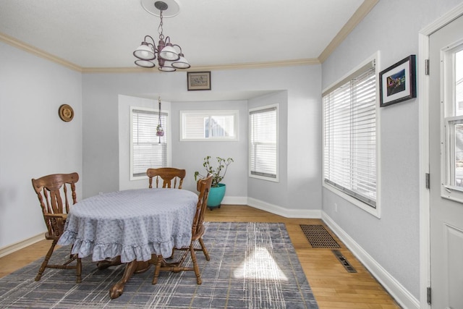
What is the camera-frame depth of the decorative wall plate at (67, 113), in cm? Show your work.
Opposite edges: (66, 103), (66, 122)
Actual span parallel to the image plane ~ 29.5 cm
Apparent span = 122 - 103 = 19 px
Focal length ~ 220 px
Distance = focal length * actual span / apparent span = 220 * 29.5 / 19 = 341.6 cm
